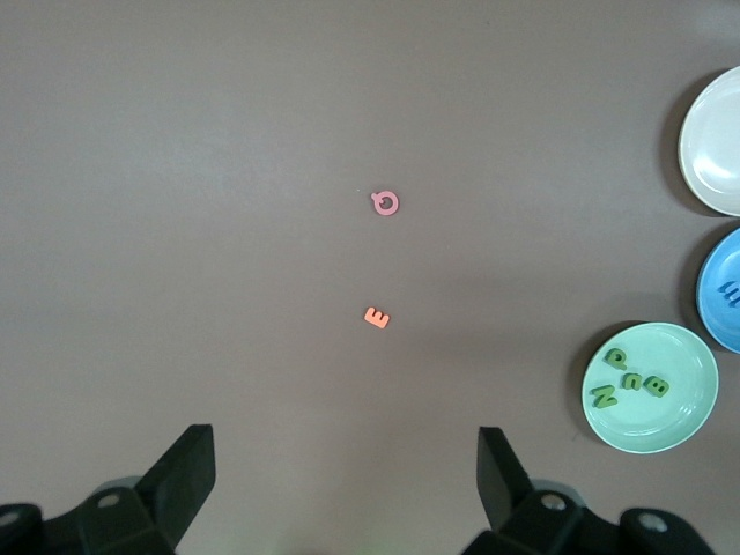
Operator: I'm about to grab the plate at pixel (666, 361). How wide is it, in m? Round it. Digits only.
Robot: 0.19
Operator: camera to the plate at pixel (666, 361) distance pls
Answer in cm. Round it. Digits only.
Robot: 66
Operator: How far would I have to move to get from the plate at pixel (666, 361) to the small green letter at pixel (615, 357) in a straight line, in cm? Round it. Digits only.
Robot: 8
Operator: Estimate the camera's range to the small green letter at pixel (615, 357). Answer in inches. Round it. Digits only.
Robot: 26
